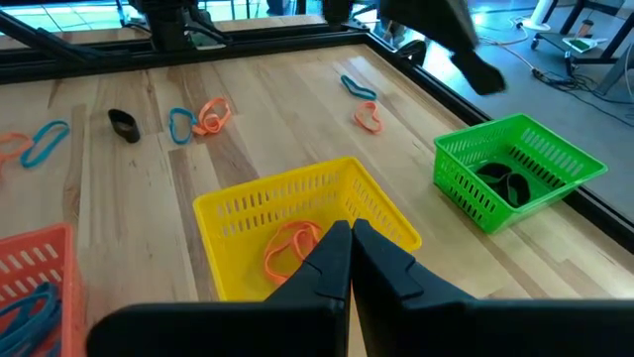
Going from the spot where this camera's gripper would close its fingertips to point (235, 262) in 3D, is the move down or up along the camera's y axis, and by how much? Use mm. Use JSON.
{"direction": "down", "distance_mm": 55}

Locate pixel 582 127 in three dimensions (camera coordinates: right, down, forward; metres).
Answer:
(1.722, -0.334, 2.101)

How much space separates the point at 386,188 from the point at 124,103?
37.1 cm

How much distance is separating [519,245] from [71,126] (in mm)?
533

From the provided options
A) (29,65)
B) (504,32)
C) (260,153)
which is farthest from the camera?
(504,32)

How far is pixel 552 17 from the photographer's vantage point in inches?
128.91

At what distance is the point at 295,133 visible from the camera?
42.3 cm

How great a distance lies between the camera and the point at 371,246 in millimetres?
82

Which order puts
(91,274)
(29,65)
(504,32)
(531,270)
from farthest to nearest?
(504,32) → (29,65) → (531,270) → (91,274)

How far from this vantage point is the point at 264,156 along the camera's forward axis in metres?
0.387

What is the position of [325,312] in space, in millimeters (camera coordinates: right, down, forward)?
(0, 14, 34)

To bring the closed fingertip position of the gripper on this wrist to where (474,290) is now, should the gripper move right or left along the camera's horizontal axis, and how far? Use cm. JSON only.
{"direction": "right", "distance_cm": 12.5}

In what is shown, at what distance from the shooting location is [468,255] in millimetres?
311

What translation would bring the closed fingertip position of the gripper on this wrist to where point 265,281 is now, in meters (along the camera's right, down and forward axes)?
(-0.058, 0.068, 0.161)

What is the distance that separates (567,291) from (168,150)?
0.438 m

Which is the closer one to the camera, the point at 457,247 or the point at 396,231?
the point at 396,231

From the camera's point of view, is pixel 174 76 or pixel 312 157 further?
pixel 174 76

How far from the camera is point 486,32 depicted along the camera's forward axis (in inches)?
124.95

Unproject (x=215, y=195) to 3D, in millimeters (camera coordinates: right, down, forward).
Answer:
(-87, 14, 262)

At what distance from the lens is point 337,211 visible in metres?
0.330

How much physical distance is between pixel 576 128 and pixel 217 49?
2.403 metres

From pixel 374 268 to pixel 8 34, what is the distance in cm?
57.5

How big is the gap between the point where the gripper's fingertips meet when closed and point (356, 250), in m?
0.025

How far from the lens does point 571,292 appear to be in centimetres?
29.1

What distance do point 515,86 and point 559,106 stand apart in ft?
1.084

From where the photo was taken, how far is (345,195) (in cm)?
32.6

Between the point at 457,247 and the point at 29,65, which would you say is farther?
the point at 29,65
